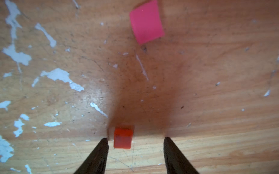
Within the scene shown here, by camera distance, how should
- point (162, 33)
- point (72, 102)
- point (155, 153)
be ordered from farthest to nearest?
point (155, 153) > point (72, 102) > point (162, 33)

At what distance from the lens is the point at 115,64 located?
0.076 metres

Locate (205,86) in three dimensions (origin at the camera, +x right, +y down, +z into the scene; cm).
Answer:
(5.6, -0.1, 8.7)

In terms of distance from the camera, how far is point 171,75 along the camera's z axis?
0.082 m

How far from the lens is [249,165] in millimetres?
130

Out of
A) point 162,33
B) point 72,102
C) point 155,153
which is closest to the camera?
point 162,33

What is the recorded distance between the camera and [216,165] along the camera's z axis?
128 millimetres

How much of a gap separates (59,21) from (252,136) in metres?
0.200

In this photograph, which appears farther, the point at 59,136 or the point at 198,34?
the point at 59,136

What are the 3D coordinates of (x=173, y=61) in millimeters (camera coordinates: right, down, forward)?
(26, -18, 78)

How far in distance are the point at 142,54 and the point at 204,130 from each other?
0.096 metres

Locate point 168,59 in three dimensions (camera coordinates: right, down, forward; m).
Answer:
(0.022, -0.020, 0.077)

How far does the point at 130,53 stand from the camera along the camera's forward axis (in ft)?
0.242

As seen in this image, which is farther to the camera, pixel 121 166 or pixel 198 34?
pixel 121 166

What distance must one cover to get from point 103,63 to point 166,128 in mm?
81

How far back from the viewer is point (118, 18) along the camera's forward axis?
6.5 centimetres

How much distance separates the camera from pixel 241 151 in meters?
0.120

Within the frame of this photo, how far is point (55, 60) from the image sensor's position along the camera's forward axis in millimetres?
72

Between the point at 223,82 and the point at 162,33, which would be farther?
the point at 223,82

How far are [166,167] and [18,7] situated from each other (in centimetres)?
14.9

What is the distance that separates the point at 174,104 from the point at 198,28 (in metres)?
0.057

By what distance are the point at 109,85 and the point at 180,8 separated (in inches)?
2.79

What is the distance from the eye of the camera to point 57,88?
0.080 m
